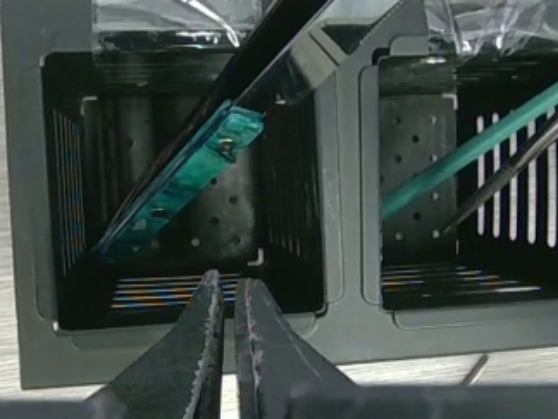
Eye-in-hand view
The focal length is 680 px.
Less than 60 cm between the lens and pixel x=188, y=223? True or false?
true
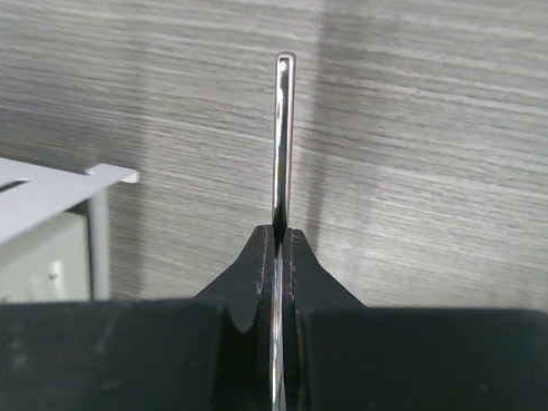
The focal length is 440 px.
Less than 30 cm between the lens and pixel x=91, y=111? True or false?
true
